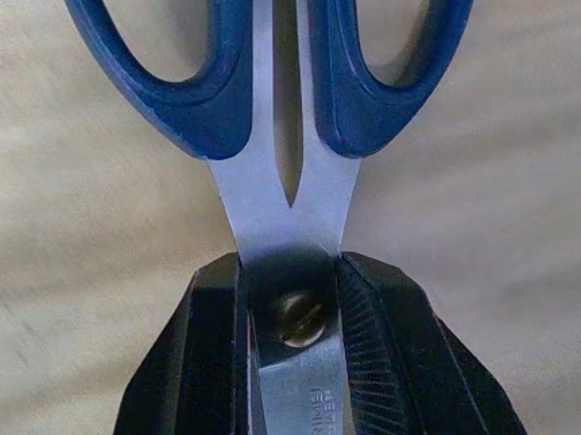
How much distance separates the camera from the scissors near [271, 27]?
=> 89 mm
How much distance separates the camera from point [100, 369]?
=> 105 mm
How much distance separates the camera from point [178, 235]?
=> 102 mm
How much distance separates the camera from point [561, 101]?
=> 120 mm
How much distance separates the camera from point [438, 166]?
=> 114 mm
